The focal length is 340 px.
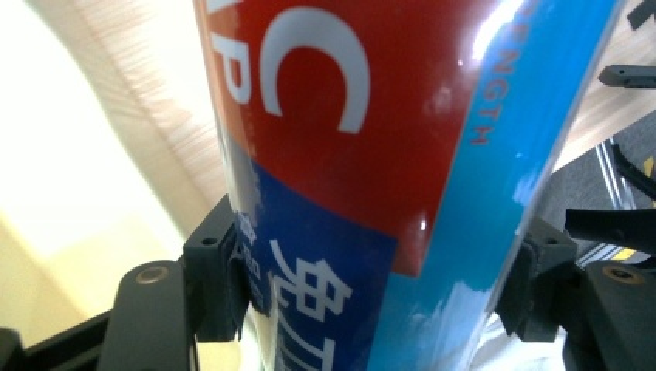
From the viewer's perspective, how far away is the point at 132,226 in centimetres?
29.4

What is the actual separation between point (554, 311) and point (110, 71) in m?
0.33

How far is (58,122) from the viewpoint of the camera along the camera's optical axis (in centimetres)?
26.9

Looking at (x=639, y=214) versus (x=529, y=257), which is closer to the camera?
(x=529, y=257)

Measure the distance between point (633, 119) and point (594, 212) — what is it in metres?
0.19

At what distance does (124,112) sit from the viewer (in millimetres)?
277

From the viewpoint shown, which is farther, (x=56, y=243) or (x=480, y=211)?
(x=56, y=243)

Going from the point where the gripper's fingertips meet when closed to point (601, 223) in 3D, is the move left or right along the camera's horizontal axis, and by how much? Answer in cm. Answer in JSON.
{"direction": "right", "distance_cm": 42.5}

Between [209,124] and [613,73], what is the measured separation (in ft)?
1.15

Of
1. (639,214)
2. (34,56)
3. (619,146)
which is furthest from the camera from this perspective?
(619,146)

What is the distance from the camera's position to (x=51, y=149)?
270 mm

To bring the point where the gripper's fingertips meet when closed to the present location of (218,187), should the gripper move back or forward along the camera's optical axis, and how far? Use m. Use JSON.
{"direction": "forward", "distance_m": 0.195}

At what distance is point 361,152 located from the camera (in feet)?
0.14

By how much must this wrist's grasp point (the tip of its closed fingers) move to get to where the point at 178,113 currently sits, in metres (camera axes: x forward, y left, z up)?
(0.176, 0.139, 0.070)

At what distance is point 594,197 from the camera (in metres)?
1.12

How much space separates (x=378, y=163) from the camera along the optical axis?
4.5 cm

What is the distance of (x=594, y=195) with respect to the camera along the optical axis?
1123 mm

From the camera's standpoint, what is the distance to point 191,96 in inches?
11.40

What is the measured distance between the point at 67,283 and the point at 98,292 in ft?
0.08

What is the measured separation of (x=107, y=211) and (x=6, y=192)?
71 mm

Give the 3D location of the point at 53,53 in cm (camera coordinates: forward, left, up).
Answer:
(26.0, 21.4, 10.3)

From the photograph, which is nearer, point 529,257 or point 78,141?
point 529,257

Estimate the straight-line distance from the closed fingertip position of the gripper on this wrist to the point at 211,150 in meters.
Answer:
0.22

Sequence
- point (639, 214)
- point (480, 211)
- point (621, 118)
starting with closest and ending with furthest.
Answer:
1. point (480, 211)
2. point (621, 118)
3. point (639, 214)

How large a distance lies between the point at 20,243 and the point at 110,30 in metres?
0.18

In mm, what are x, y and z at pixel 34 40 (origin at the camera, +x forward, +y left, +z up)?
(256, 225, 111)

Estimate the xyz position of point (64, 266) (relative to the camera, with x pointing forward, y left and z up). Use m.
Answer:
(0.281, 0.223, -0.068)
